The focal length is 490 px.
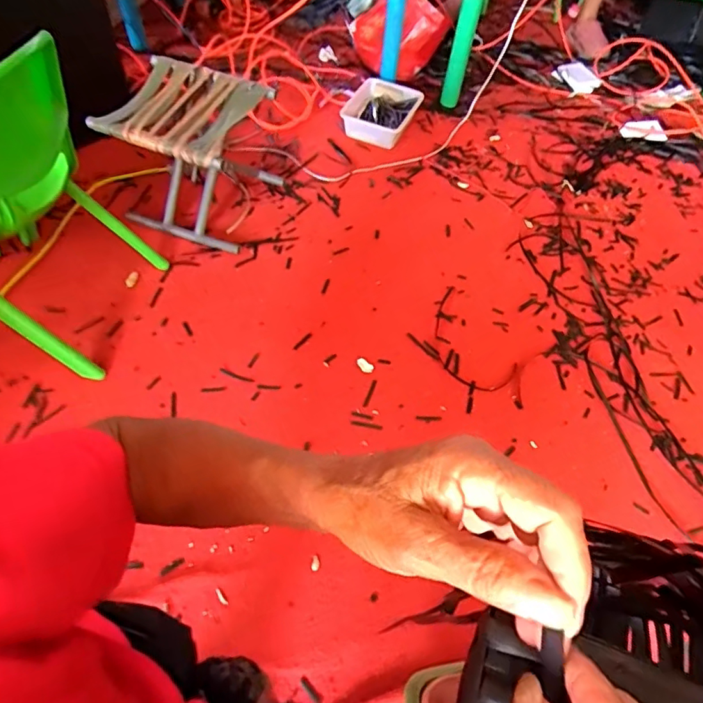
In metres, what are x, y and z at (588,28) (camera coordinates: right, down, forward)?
(0.999, -1.364, 2.073)

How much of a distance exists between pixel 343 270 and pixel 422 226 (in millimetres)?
283

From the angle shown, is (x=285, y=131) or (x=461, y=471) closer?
(x=461, y=471)

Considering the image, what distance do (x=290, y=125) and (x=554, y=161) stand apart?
0.89m

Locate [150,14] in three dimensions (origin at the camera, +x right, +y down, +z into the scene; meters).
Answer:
(-0.806, -1.354, 1.972)

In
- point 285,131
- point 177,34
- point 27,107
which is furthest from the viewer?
point 177,34

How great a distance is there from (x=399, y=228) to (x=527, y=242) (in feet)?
1.18

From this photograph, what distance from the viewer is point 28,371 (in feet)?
3.28

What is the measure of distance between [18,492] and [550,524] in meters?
0.24

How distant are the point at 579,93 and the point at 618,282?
1.04m

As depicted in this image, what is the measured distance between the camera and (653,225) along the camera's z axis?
1.47 metres

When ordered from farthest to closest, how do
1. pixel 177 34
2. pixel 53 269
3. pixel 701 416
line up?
pixel 177 34
pixel 53 269
pixel 701 416

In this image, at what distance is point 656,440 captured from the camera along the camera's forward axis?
3.345 feet

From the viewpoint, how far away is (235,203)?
4.514 ft

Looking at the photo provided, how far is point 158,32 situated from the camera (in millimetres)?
2011

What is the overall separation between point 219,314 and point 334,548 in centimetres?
59.3

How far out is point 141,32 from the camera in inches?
78.42

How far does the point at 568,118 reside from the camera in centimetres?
178.5

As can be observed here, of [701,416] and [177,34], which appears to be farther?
[177,34]

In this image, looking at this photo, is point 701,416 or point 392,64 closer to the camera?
point 701,416

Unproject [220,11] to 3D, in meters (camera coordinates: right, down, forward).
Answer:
(-0.582, -1.509, 2.181)

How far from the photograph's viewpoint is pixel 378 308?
3.882 ft

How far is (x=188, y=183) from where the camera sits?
4.396 feet
